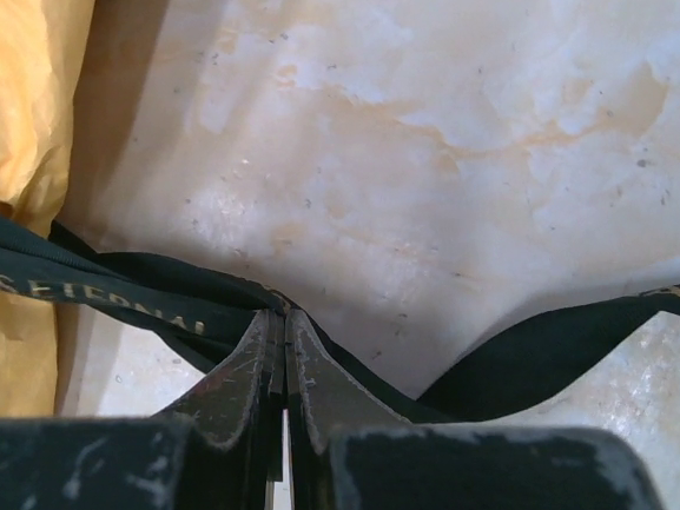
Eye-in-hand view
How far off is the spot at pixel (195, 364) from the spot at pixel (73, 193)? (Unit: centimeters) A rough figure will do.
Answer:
9 centimeters
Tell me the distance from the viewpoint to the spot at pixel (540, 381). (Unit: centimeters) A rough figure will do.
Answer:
15 centimeters
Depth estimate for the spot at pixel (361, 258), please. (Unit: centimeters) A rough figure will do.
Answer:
17 centimeters
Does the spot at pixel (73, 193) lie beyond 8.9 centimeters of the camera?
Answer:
yes
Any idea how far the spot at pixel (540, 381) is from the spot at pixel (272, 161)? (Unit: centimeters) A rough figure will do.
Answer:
11 centimeters
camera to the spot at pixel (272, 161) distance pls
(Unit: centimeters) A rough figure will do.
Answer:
18 centimeters
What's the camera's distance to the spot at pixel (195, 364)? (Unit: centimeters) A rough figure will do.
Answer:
18 centimeters
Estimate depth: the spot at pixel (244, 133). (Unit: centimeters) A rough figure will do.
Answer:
18 centimeters
